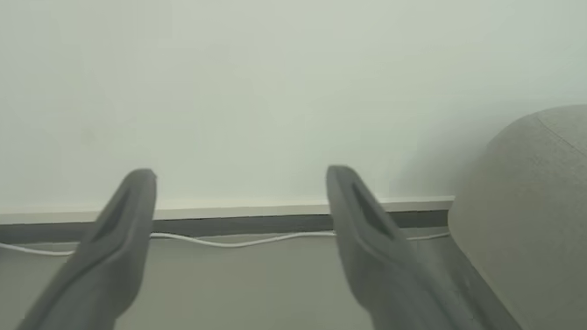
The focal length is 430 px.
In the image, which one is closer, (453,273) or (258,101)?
(258,101)

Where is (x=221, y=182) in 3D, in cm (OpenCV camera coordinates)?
(-12.9, 3.1, 76.2)

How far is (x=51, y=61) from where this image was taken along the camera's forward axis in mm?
566

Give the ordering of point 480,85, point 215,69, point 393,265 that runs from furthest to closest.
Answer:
point 480,85
point 215,69
point 393,265

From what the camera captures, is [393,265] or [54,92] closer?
[393,265]

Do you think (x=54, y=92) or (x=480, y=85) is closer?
(x=54, y=92)

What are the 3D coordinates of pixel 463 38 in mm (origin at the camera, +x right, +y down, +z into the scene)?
(266, -201, 695)

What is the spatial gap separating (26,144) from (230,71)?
1.121ft

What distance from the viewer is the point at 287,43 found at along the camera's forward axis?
633 millimetres

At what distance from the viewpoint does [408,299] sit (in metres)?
0.076

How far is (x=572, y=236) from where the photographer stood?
1.723 feet

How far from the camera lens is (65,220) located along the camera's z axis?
71.5 cm

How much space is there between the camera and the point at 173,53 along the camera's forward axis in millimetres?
601

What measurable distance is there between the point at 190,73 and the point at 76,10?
0.176m

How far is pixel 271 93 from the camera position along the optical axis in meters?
0.677

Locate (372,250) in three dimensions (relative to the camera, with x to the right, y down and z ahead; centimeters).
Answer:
(1.6, 1.7, 8.7)

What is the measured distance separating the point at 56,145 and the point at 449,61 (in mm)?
645

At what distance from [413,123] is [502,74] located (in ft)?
0.541

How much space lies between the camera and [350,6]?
0.622 meters

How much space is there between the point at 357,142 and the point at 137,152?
0.381 meters

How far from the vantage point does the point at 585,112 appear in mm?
623

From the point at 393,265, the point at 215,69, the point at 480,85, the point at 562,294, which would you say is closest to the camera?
the point at 393,265

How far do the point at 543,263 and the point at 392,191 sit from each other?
33.4 centimetres
